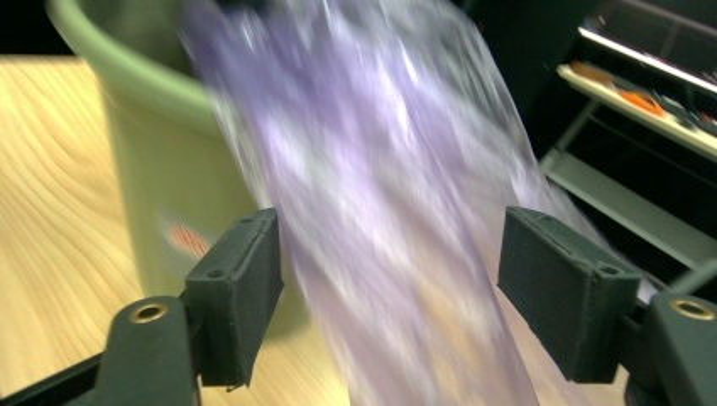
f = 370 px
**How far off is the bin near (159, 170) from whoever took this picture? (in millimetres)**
approx. 167 millimetres

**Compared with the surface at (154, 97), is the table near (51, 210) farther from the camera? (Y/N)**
Y

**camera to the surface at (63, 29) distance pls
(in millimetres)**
approx. 140 millimetres

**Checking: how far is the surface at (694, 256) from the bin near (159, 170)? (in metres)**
approx. 2.063 metres

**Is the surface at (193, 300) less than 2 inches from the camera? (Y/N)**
N

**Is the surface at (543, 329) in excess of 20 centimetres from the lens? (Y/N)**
N

